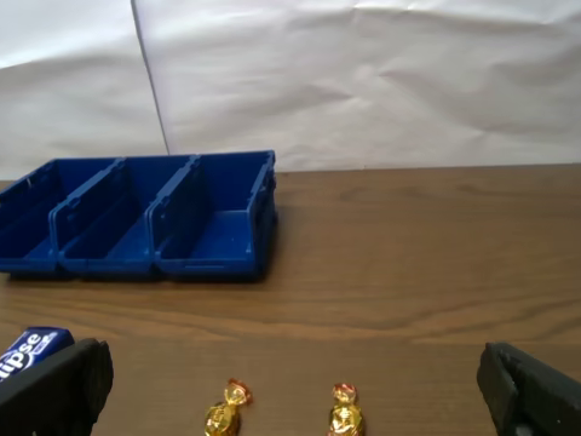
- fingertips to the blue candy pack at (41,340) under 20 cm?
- No
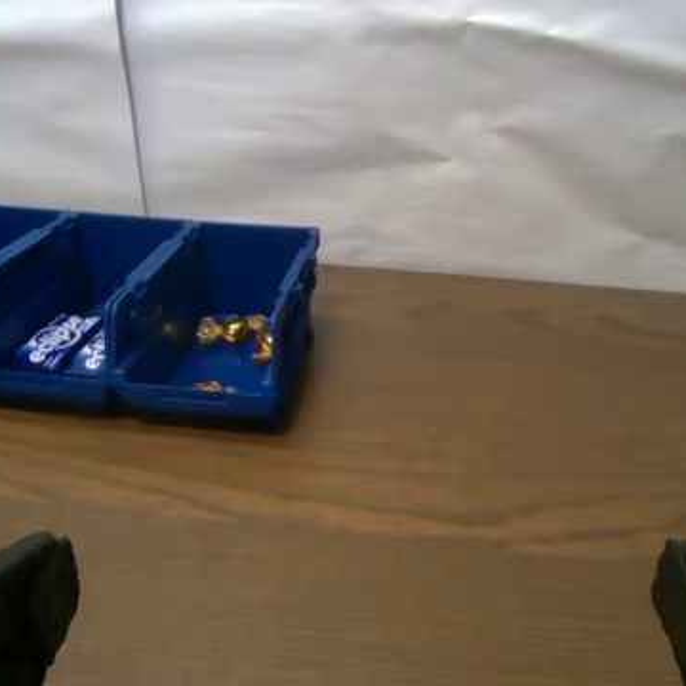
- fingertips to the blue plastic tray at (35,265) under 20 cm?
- No
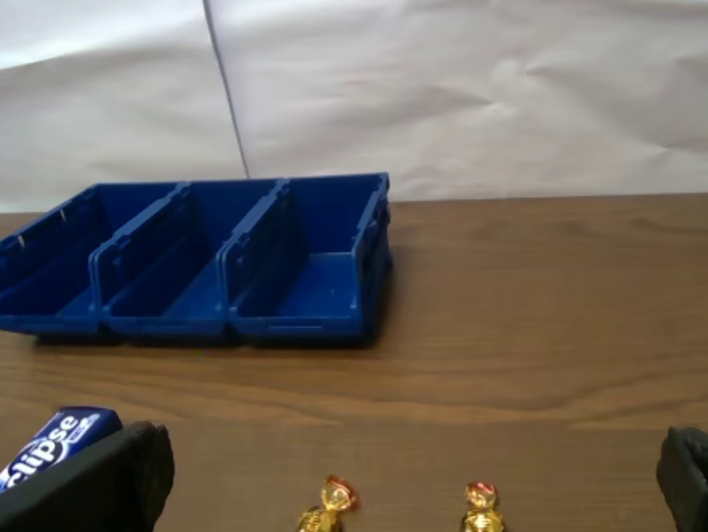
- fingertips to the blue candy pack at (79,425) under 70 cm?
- Yes
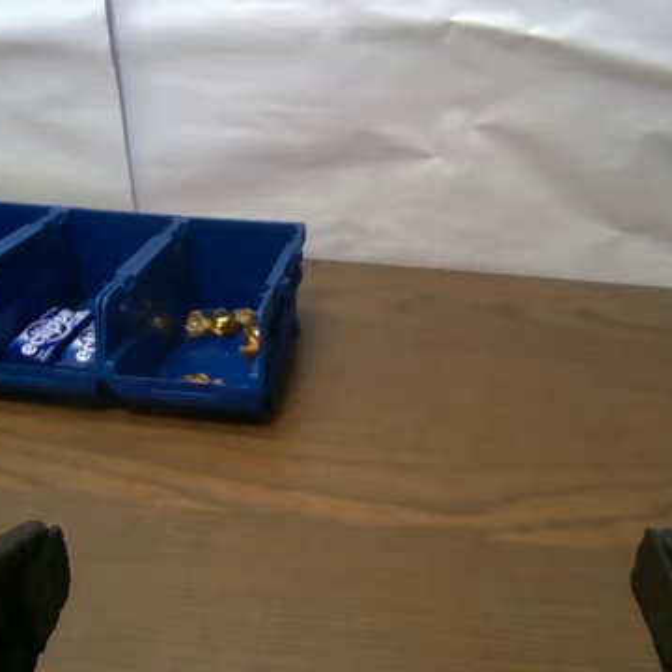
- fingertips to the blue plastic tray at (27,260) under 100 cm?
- Yes
